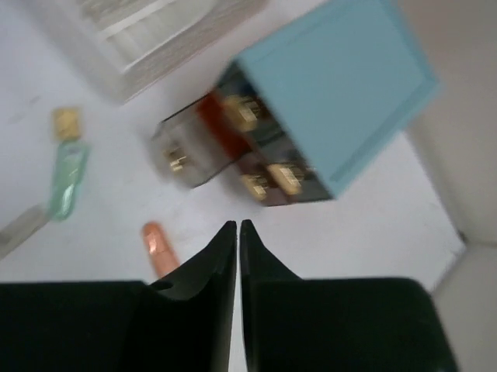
Query: How is the orange capsule positioned relative to the gripper's fingertips? Answer with x, y, z in cm, where the camera axes are x right, y down, z forward.
Result: (-9.4, 5.9, 20.3)
